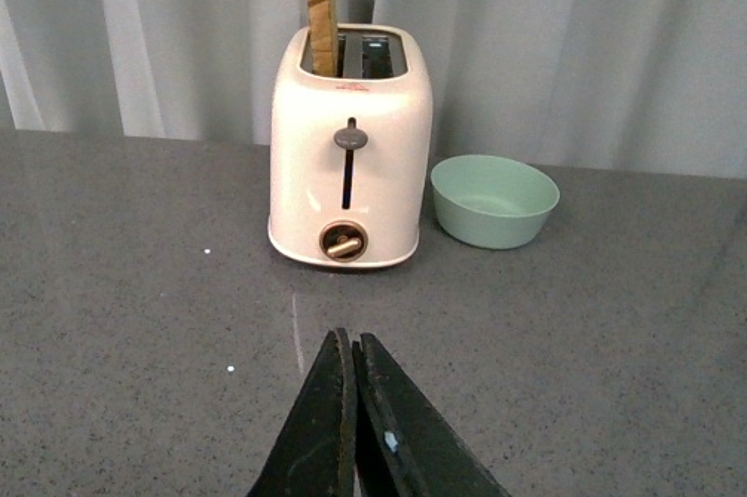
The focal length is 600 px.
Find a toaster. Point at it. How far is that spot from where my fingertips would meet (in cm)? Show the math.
Where the fingertips would meet: pixel (345, 352), depth ≈ 10.2 cm
Toaster: pixel (351, 131), depth ≈ 42.3 cm
Ahead = object depth - fingertip depth = 42.3 - 10.2 = 32.1 cm
Right of the fingertips ≈ 3.2 cm
Down from the fingertips ≈ -9.0 cm
Straight-line distance = sqrt(ahead^2 + right^2 + down^2) = sqrt(32.1^2 + 3.2^2 + (-9.0)^2) = 33.5 cm
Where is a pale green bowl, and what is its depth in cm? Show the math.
Location: (480, 218)
Edges: (433, 197), (553, 208)
Size in the image = sqrt((553 - 433)^2 + (208 - 197)^2) = 121 px
True size ≈ 11.3 cm
Depth = focal length * true size / size in the image = 600 * 11.3 / 121 = 56.0 cm
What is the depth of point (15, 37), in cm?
68.8
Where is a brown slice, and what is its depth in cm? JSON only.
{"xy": [321, 3], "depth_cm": 47.1}
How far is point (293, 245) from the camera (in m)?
0.504
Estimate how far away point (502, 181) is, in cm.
62.5
